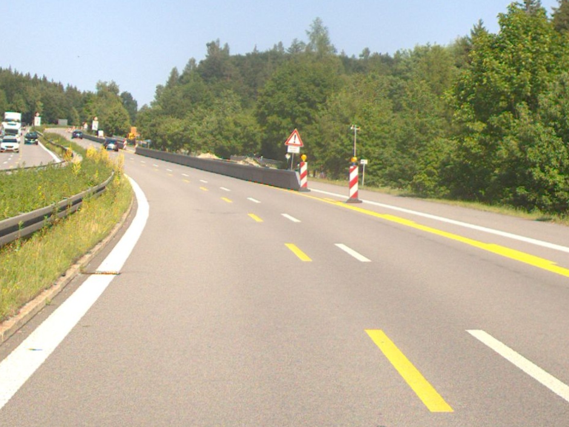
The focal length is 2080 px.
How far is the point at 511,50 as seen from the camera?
71.3 metres

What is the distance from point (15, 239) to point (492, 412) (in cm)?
1241

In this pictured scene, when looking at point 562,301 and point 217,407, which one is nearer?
point 217,407

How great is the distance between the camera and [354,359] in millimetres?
15209

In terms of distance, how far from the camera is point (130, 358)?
15.3 metres

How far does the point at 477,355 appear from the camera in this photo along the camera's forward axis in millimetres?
15686

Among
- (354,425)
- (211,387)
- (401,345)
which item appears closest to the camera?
(354,425)

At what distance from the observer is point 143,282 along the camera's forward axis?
78.1 ft

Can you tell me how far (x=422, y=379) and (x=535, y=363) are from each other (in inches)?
55.2

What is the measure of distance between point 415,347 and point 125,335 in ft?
8.22

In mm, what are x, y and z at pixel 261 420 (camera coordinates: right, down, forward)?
(-133, 1172, 11853)

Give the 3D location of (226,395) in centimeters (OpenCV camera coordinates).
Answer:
(-36, 113, 1302)

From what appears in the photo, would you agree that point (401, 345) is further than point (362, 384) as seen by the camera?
Yes

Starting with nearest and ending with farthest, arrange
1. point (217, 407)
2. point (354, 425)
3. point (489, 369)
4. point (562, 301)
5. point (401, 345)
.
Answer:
point (354, 425) < point (217, 407) < point (489, 369) < point (401, 345) < point (562, 301)

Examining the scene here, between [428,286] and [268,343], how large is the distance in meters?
7.16

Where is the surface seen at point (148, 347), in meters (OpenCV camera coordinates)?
(-1.06, 1.03, 16.08)

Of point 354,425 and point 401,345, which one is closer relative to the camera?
point 354,425

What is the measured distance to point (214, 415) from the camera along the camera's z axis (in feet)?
39.6

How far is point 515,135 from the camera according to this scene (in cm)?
7160

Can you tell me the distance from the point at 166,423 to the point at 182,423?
102 mm

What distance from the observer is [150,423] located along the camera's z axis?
11.7 metres

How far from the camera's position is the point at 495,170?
259ft

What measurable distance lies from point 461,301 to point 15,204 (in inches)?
238
